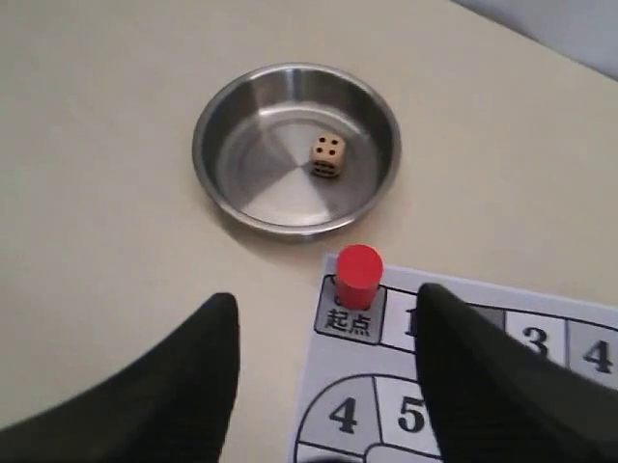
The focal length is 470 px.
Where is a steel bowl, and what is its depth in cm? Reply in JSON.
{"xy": [258, 129], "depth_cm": 46.4}
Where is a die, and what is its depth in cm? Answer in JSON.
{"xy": [329, 147], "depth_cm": 42.0}
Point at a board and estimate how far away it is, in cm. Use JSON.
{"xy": [361, 412], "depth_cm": 34.6}
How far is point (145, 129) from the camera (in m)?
0.47
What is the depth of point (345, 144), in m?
0.42
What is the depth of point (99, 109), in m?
0.48
